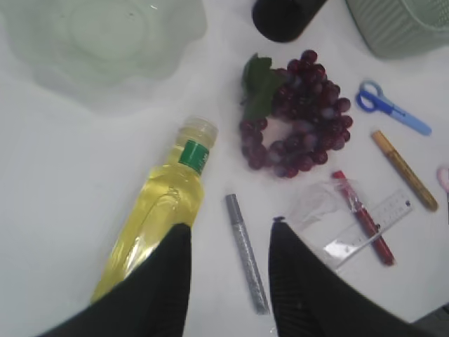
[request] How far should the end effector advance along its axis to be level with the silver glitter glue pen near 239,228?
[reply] 224 millimeters
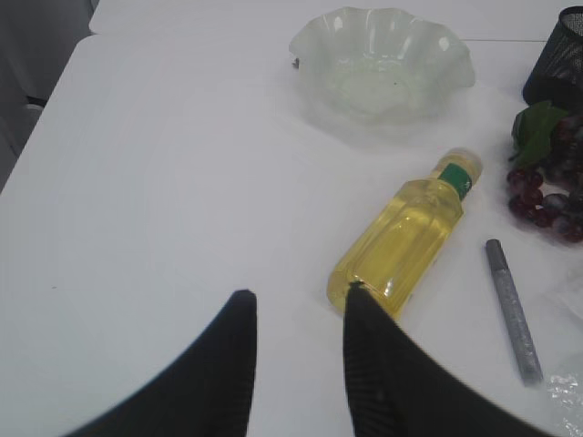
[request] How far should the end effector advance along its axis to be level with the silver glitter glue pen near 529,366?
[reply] 183 millimeters
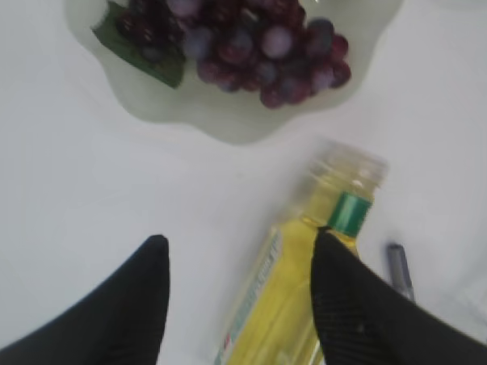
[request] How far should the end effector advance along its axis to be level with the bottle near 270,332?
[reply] 106 millimeters
